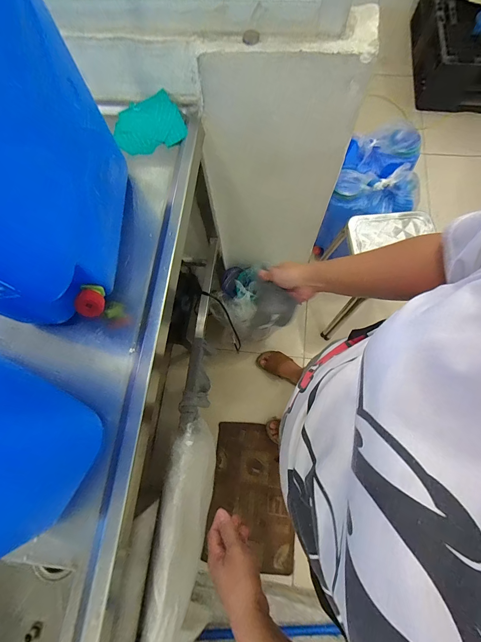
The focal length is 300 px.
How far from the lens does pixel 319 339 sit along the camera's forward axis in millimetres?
1334

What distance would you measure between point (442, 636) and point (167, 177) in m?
0.633

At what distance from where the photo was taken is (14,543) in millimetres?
325

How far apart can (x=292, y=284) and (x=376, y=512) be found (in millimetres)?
413

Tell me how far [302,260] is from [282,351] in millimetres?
455

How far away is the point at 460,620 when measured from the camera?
14.0 cm

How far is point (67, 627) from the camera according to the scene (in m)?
0.356

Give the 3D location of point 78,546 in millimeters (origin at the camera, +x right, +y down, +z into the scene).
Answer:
(-212, 296, 392)

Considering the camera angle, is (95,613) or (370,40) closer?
(95,613)

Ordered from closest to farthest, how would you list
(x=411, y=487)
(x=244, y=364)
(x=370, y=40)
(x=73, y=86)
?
(x=411, y=487)
(x=73, y=86)
(x=370, y=40)
(x=244, y=364)

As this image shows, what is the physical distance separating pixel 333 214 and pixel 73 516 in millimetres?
1174

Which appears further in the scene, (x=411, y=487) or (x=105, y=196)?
(x=105, y=196)

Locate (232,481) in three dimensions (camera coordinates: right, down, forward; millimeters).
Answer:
(-30, 632, 1176)

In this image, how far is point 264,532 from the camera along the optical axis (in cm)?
112.7

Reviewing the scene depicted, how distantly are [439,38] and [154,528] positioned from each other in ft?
8.395

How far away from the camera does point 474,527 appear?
15.1 cm

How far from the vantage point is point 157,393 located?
126.9 cm

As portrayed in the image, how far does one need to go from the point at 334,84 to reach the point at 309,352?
99.7 centimetres

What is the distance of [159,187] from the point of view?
551 mm

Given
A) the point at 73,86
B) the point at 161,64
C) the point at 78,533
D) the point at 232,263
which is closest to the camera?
the point at 73,86

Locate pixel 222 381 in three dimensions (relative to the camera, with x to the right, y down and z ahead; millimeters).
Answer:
(-79, 267, 1308)

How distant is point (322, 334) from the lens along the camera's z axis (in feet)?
4.393
